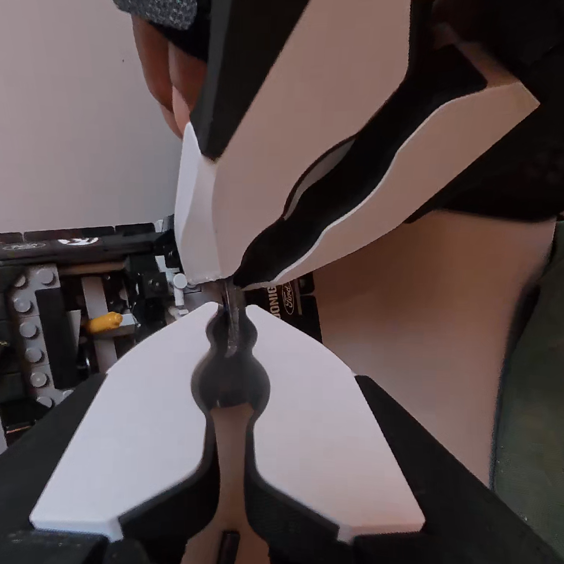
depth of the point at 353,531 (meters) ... 0.059
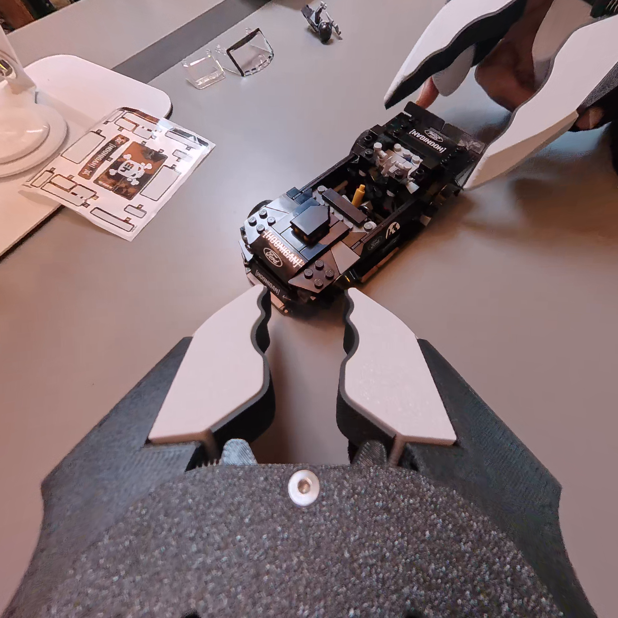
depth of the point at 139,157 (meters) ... 0.206
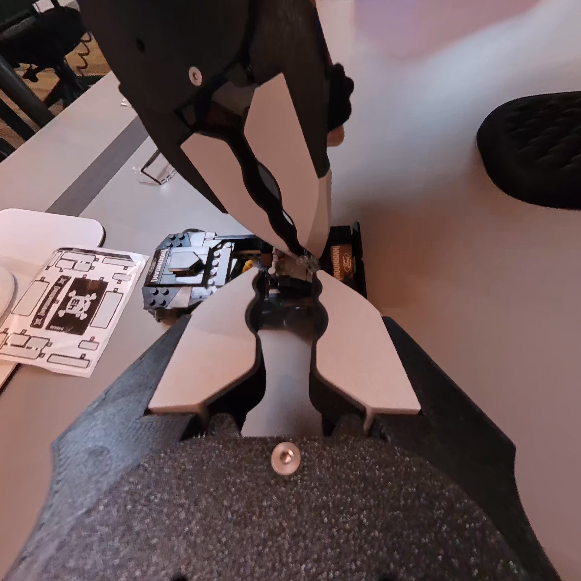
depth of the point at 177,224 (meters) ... 0.241
